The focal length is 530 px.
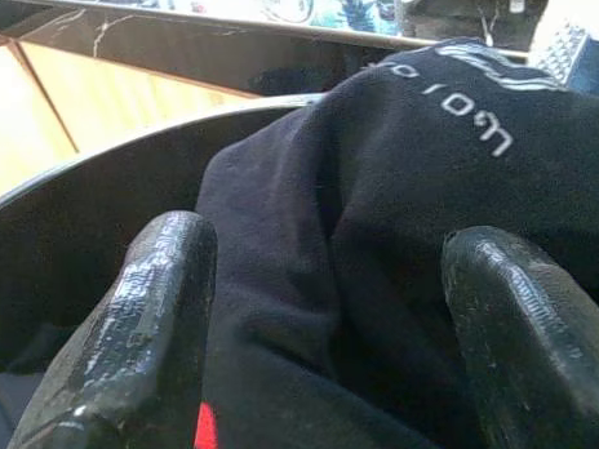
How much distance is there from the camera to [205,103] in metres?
0.79

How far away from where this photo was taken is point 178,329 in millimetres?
69

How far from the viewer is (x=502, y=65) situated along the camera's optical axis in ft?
0.52

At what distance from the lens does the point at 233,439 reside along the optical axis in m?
0.12

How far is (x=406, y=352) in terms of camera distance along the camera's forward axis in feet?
0.42

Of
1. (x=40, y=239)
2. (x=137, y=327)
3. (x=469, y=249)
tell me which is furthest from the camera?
(x=40, y=239)

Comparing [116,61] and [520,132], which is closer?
[520,132]

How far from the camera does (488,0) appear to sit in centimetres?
45.8

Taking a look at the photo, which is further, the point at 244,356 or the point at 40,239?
the point at 40,239

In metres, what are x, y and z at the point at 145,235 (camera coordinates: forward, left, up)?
(0.092, 0.027, -0.002)

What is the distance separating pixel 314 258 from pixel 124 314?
0.07 meters

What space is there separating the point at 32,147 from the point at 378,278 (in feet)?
3.71

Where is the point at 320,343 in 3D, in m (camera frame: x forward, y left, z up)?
(0.122, -0.005, -0.027)

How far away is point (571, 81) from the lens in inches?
11.96

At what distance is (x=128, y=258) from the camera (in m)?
0.08

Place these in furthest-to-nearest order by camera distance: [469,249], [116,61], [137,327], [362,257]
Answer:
[116,61]
[362,257]
[469,249]
[137,327]

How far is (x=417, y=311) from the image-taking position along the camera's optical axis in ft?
0.44

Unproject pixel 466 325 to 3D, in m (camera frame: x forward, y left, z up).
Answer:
(0.096, -0.030, -0.018)

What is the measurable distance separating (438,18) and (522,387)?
455mm

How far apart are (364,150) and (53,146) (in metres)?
1.13

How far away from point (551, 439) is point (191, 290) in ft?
0.17

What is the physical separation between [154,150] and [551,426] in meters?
0.21

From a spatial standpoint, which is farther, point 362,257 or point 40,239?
point 40,239
